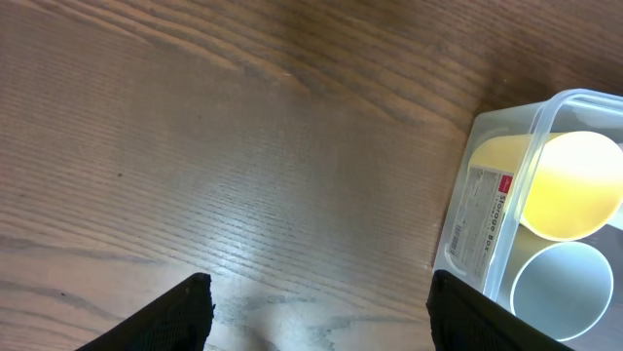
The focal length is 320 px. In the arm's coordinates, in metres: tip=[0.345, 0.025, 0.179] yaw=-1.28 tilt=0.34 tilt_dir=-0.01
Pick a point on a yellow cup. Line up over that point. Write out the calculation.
Yellow cup: at (574, 199)
Spot straight below the gripper: (291, 184)
Gap right in the picture ≈ 0.202 m
Gap up in the picture ≈ 0.000 m
Picture right, in the arm's axes = (cos(yaw), sin(yaw)) = (cos(-1.28), sin(-1.28)) = (0.287, -0.958)
Picture up, in the arm's axes = (-sin(yaw), cos(yaw)) = (0.958, 0.287)
Move = gap right × picture right + gap up × picture up = 0.202 × (0.287, -0.958) + 0.000 × (0.958, 0.287) = (0.058, -0.194) m
New position = tip + move = (0.345, 0.025) + (0.058, -0.194) = (0.403, -0.169) m
Distance to move = √(0.058² + (-0.194)²) = 0.202 m
Lined up before the move (within 0.02 m)? 0.202 ≥ 0.02, so no
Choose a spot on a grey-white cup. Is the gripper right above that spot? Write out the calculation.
Grey-white cup: at (557, 288)
Spot straight below the gripper: (291, 184)
Gap right in the picture ≈ 0.216 m
Gap up in the picture ≈ -0.078 m
Picture right, in the arm's axes = (cos(yaw), sin(yaw)) = (cos(-1.28), sin(-1.28)) = (0.287, -0.958)
Picture up, in the arm's axes = (-sin(yaw), cos(yaw)) = (0.958, 0.287)
Move = gap right × picture right + gap up × picture up = 0.216 × (0.287, -0.958) + (-0.078) × (0.958, 0.287) = (-0.013, -0.229) m
New position = tip + move = (0.345, 0.025) + (-0.013, -0.229) = (0.332, -0.204) m
Distance to move = √((-0.013)² + (-0.229)²) = 0.229 m
Lined up (within 0.02 m)? 0.229 ≥ 0.02, so no
